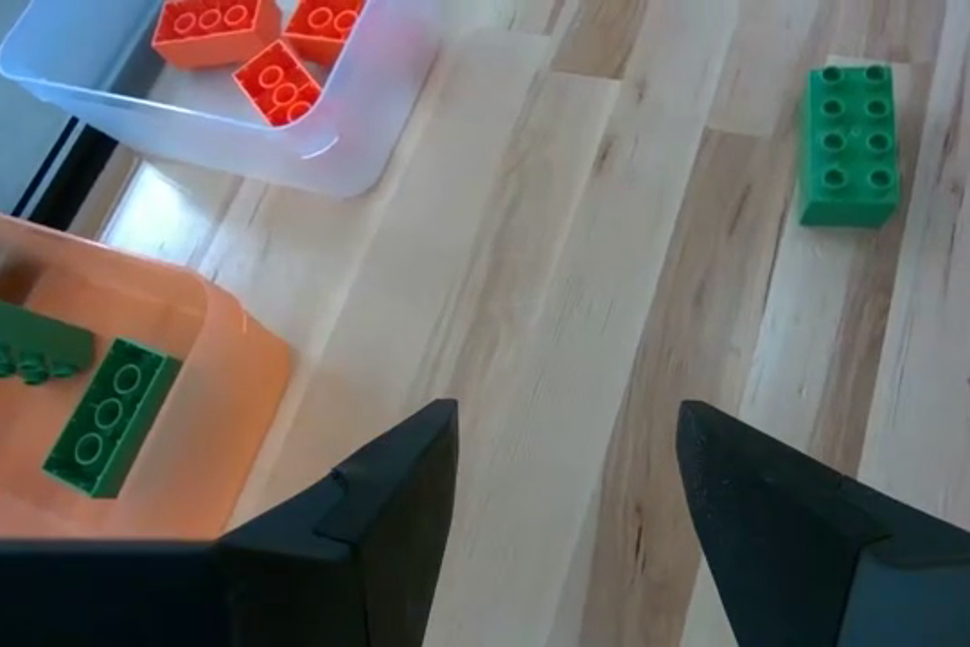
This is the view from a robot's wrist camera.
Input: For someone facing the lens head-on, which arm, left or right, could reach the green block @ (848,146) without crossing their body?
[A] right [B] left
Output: B
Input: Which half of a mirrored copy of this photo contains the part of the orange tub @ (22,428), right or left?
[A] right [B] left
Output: A
